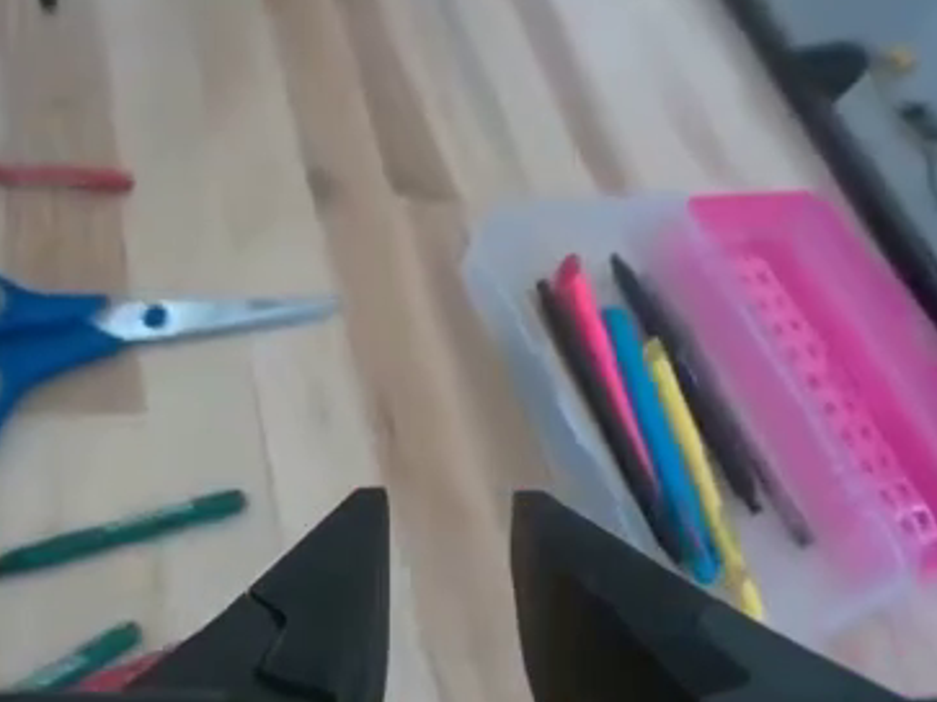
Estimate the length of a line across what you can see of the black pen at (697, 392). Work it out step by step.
Real span ≈ 13.2 cm
Endpoints: (626, 264), (760, 505)
Apparent span = √((760 - 626)² + (505 - 264)²) = 276 px
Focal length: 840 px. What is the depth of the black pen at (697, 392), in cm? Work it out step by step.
Distance = focal length · real span / apparent span = 840 · 13.2 / 276 = 40.2 cm
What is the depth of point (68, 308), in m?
0.305
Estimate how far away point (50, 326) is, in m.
0.300
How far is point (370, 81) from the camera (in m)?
0.452
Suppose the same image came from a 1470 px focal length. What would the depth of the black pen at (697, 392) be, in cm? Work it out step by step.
Distance = focal length · real span / apparent span = 1470 · 13.2 / 276 = 70.3 cm
